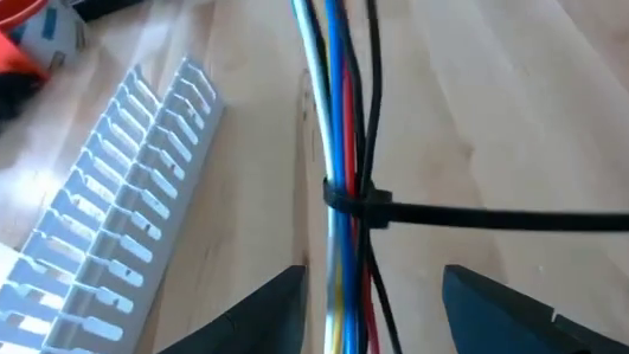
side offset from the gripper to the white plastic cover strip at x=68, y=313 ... Left 12.8 cm.
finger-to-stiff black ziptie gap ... 2.9 cm.
